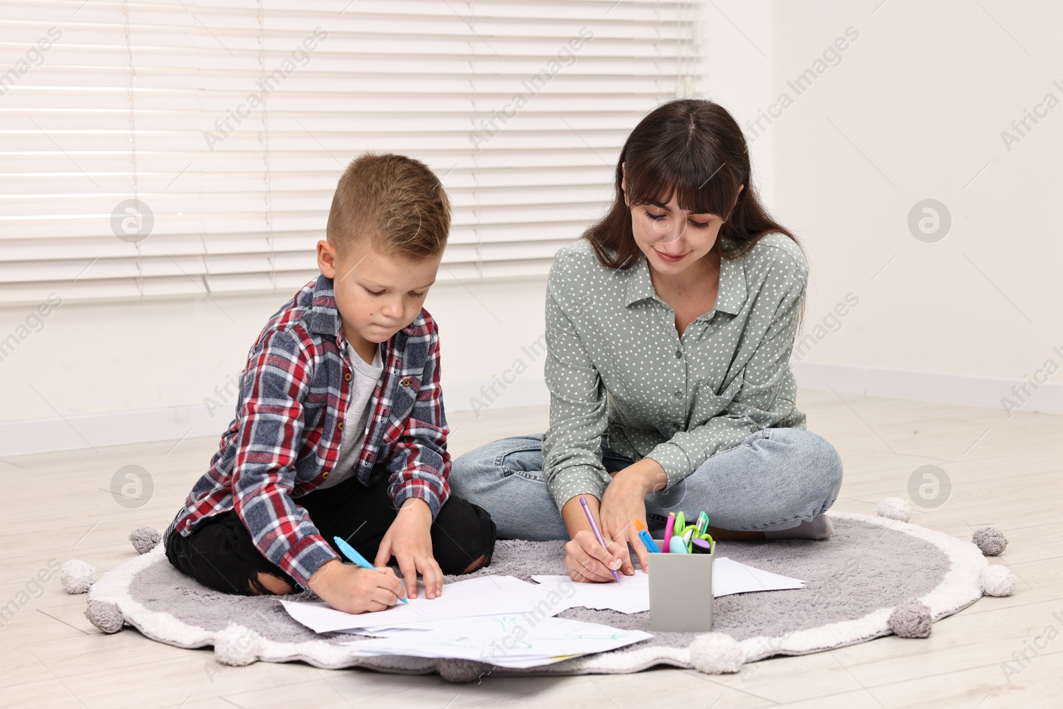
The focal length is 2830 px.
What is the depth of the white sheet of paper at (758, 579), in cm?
370.5
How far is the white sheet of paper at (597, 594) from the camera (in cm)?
364.7
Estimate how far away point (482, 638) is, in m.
3.442
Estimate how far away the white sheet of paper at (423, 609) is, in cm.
358.3
